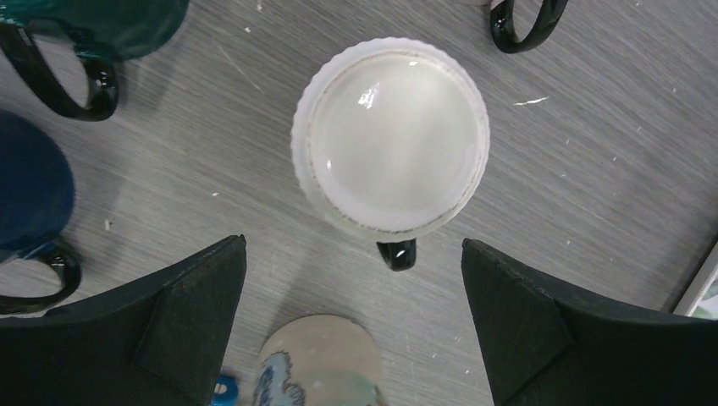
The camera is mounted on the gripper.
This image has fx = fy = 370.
How far from the camera would you say pixel [22, 119] is?
Options: 205 mm | 671 mm | 452 mm | 305 mm
205 mm
How far from the camera would you say pixel [500, 211] is?
Options: 140 mm | 265 mm
265 mm
How far from the camera would you say pixel [150, 46] is?
Options: 418 mm | 200 mm | 874 mm | 95 mm
200 mm
